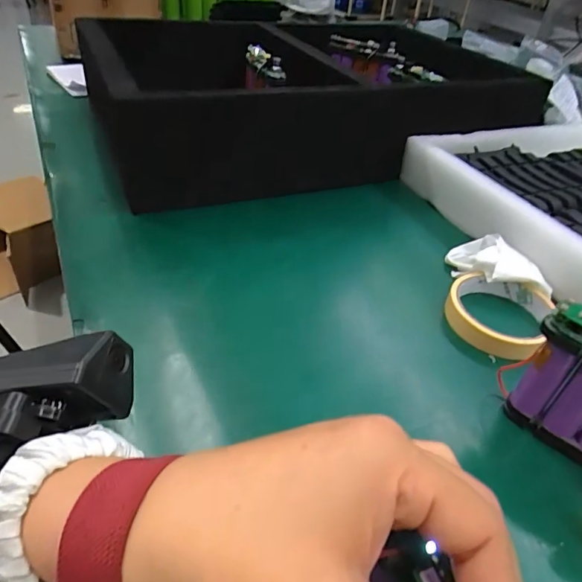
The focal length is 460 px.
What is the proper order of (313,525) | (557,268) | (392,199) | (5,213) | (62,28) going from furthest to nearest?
(5,213), (62,28), (392,199), (557,268), (313,525)

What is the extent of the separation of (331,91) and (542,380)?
356 mm

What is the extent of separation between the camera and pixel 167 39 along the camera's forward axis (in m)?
0.701

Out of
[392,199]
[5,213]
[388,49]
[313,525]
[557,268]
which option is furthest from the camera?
[5,213]

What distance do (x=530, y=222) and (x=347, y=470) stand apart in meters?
0.368

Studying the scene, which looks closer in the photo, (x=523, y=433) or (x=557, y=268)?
(x=523, y=433)

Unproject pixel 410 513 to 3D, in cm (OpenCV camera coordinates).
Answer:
(3.4, 6.3, 13.0)

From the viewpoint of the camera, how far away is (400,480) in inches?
5.07

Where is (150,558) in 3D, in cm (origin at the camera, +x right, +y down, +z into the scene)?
(-3.7, 7.1, 12.2)

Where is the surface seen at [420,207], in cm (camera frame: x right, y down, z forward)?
(15.3, -9.8, 53.7)

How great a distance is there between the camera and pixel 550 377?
283 mm

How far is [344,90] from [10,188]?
125.2 centimetres

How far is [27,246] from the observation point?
4.303ft

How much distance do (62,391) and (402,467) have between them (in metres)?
0.122

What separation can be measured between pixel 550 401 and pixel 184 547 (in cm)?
25.7

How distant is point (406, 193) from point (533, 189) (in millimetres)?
138

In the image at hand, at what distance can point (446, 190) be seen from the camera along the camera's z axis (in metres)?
0.525

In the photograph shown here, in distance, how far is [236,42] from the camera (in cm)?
71.3

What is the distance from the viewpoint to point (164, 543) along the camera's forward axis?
0.122m

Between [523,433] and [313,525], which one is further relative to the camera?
[523,433]

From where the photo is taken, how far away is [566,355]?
26.9 centimetres

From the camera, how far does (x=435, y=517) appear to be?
12.9cm

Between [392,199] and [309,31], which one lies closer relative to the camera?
[392,199]
